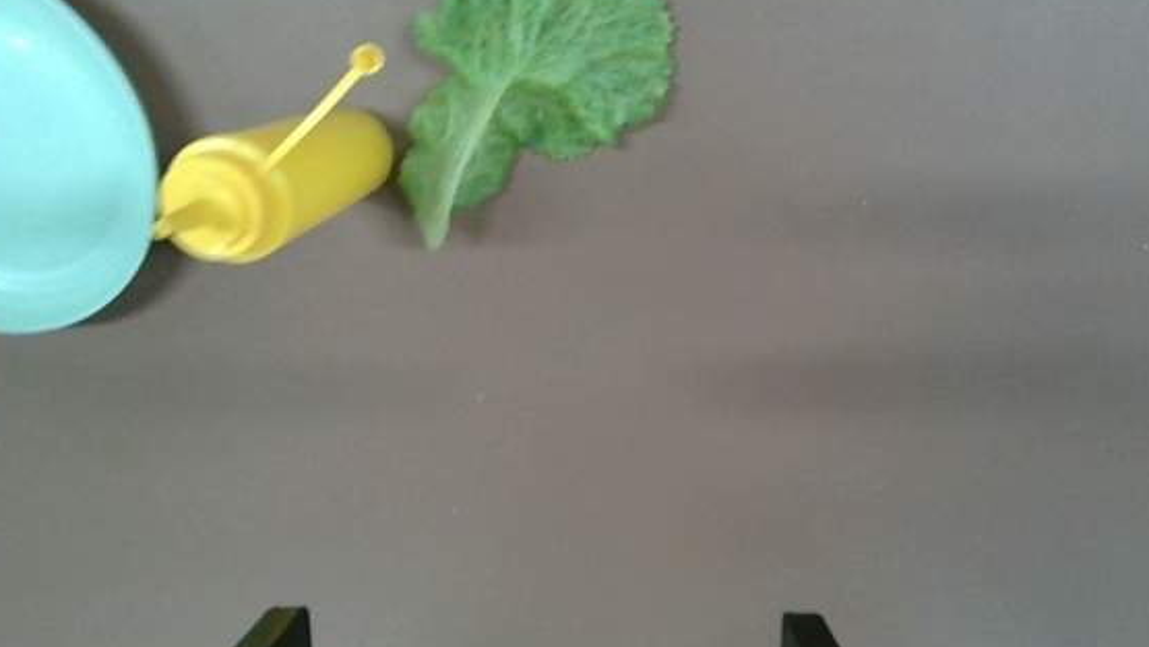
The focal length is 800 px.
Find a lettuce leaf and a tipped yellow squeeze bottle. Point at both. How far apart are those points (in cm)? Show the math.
Lettuce leaf: pixel (540, 58), depth ~ 38.8 cm
Tipped yellow squeeze bottle: pixel (280, 189), depth ~ 29.7 cm
Difference across the image ~ 12.0 cm
Depth difference = 38.8 - 29.7 = 9.1 cm
Straight-line distance = sqrt(difference across the image**2 + depth difference**2) = sqrt(12.0**2 + 9.1**2) = 15.1 cm
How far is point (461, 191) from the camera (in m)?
0.413
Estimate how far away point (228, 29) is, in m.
0.407
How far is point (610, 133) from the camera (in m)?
0.406
